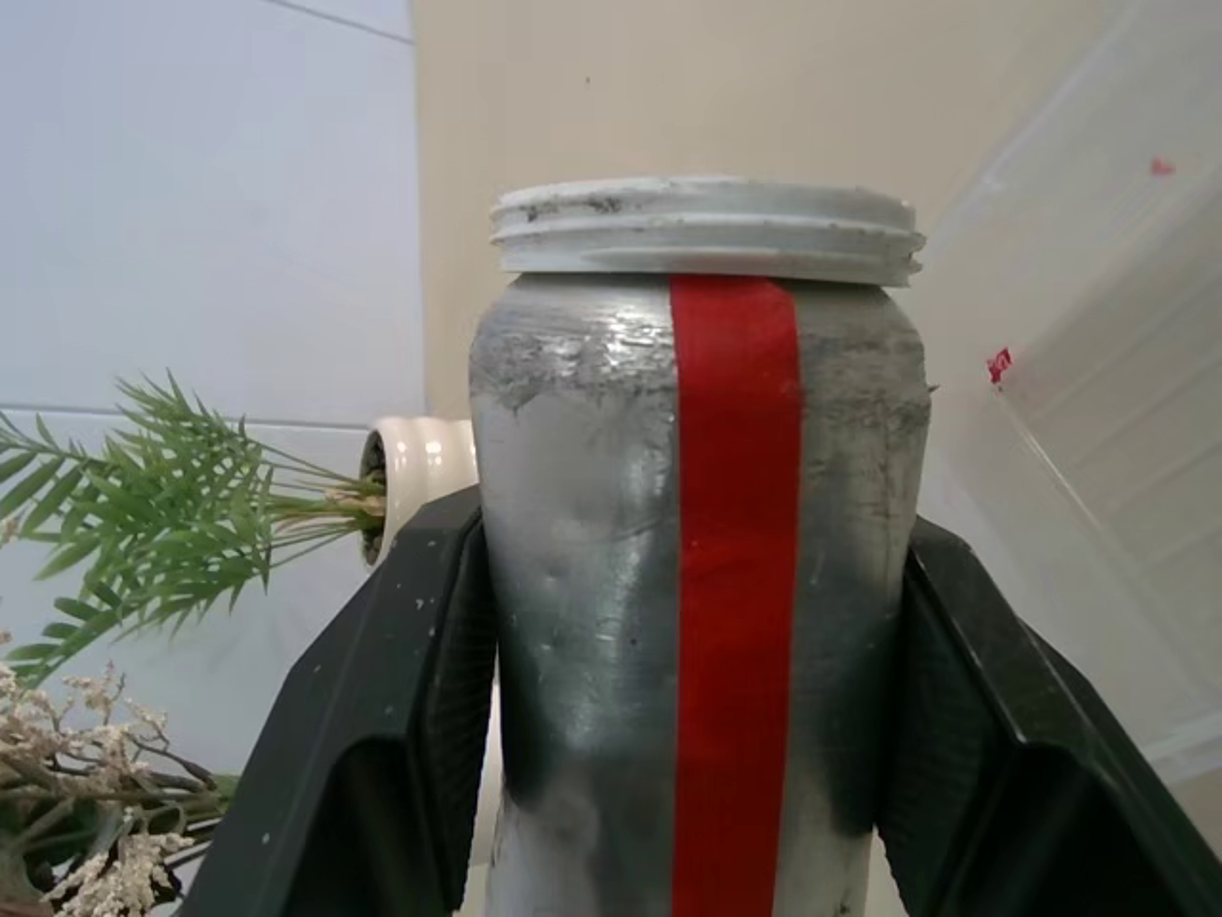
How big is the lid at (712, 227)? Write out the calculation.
Physical size ≈ 4.0 cm
Edges: (493, 219), (920, 235)
Apparent size = √((920 - 493)² + (235 - 219)²) = 427 px
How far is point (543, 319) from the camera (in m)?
0.067
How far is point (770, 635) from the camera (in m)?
0.065
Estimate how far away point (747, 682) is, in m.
0.066
